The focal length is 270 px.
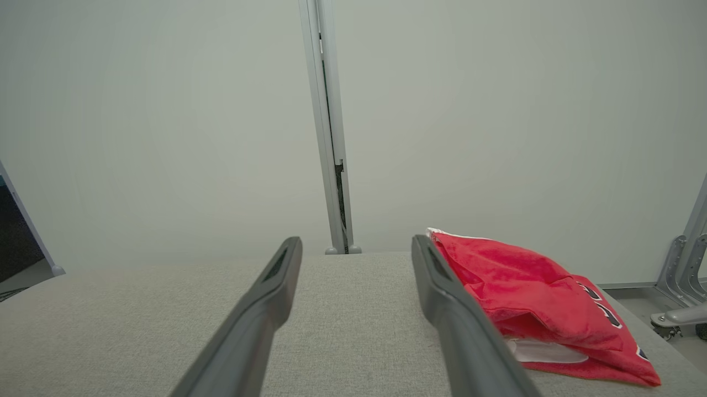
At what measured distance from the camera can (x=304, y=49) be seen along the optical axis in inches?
25.34

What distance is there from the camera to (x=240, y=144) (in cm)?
73.0

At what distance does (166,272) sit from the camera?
1.698 feet

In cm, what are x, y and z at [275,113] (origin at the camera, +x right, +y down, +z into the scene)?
(-20.0, -27.7, 69.8)

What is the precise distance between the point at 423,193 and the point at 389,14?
43.8 cm

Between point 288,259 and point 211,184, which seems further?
point 211,184

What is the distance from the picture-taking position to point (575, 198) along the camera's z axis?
725mm

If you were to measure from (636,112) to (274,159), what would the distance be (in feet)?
3.04

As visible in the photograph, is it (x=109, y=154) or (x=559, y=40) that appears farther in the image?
(x=109, y=154)

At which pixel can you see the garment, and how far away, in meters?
[529, 300], 0.242 meters

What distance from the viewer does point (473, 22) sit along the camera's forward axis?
0.60m

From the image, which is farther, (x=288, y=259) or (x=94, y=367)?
(x=94, y=367)

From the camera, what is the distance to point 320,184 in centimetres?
76.1

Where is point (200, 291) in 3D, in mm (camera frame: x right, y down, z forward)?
(-245, 113, 433)

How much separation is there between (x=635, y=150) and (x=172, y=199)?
1.27 m

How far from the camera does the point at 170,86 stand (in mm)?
685

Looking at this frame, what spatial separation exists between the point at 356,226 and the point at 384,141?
25.5cm

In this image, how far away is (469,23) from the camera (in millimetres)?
604
